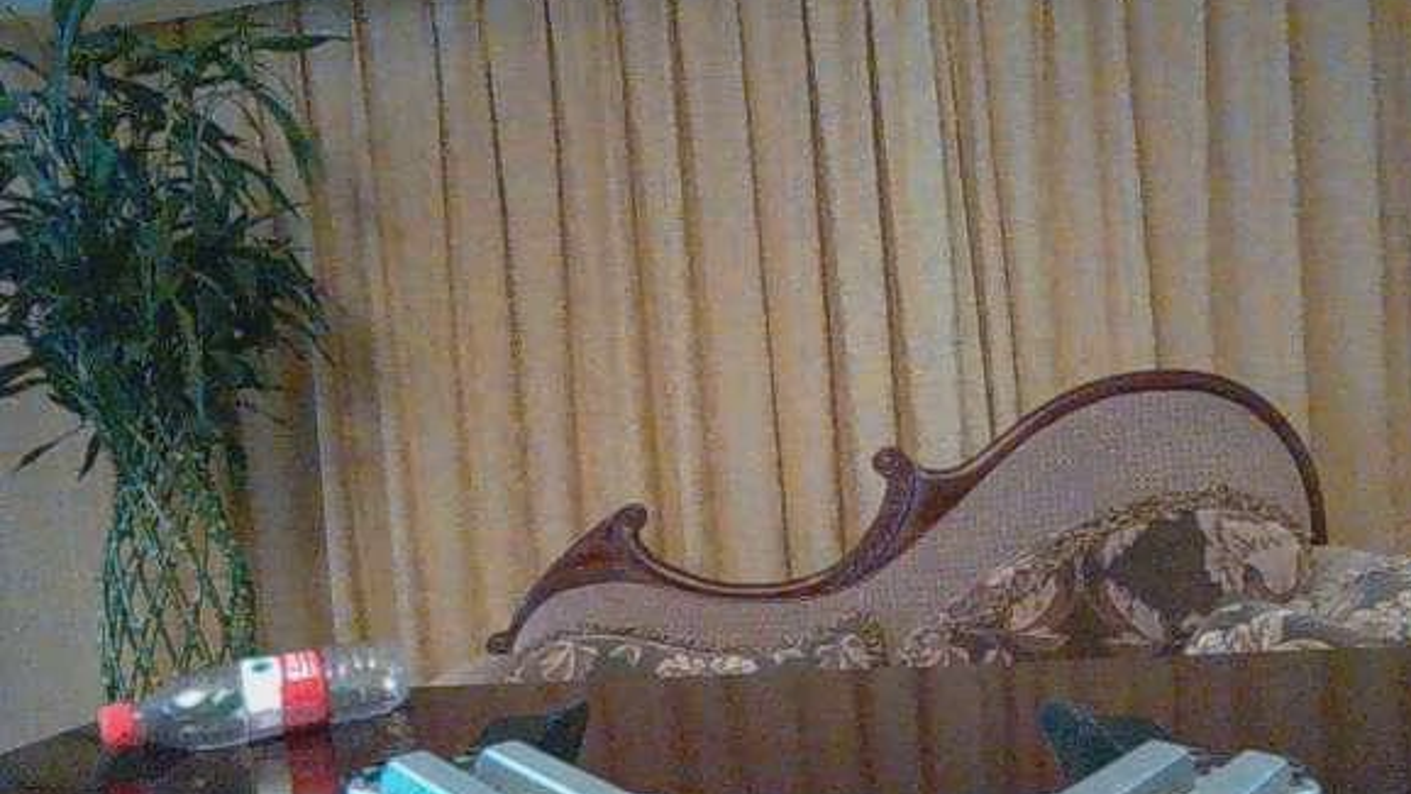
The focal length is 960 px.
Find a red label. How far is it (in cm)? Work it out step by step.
Pixel: (306, 704)
Edges: (305, 651), (305, 726)
Apparent span = 726 − 651 = 75 px
True span ≈ 5.8 cm
Distance = focal length × true span ÷ apparent span = 960 × 5.8 ÷ 75 = 74.2 cm
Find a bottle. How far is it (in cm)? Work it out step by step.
Pixel: (247, 699)
Edges: (244, 659), (261, 738)
Apparent span = √((261 − 244)² + (738 − 659)²) = 81 px
True span ≈ 6.1 cm
Distance = focal length × true span ÷ apparent span = 960 × 6.1 ÷ 81 = 72.3 cm
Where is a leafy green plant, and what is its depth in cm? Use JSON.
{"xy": [155, 282], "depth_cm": 197.3}
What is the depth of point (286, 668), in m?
0.72
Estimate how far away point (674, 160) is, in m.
2.50
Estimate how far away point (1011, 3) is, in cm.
236.8
